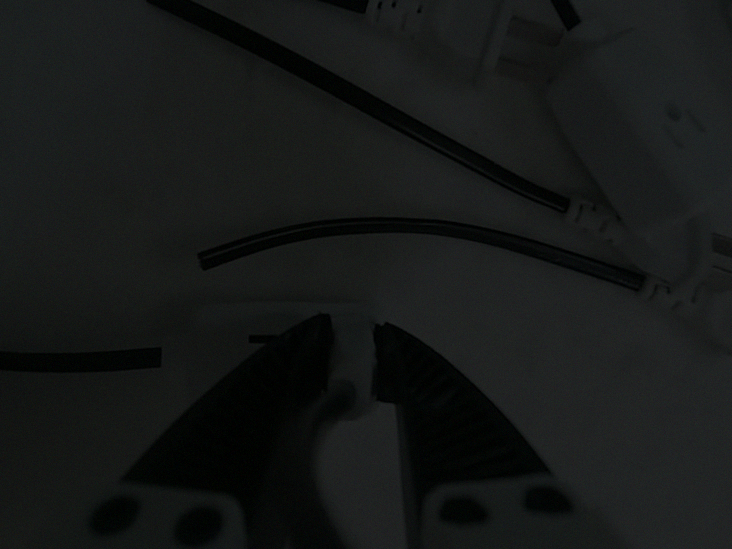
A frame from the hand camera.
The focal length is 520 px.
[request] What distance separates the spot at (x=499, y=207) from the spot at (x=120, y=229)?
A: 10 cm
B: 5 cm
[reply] A
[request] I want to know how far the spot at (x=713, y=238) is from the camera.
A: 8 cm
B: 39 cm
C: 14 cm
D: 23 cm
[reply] C
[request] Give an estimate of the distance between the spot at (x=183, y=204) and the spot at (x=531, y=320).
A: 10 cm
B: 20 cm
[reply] A
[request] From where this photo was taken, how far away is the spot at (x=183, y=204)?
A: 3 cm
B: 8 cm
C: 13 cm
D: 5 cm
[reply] C
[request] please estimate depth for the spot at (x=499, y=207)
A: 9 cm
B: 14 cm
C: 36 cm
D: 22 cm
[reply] B
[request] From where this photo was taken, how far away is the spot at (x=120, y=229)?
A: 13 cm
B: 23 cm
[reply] A
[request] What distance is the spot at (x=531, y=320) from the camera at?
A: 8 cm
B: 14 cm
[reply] B
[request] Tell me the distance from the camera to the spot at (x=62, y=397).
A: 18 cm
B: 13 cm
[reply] B
